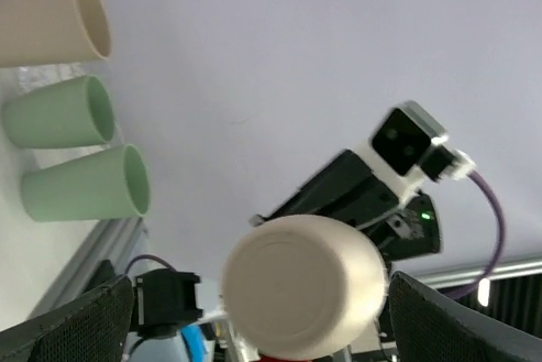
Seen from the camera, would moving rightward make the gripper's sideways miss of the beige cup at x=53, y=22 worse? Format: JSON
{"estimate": "yes"}
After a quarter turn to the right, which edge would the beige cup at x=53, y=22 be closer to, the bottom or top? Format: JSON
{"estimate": "top"}
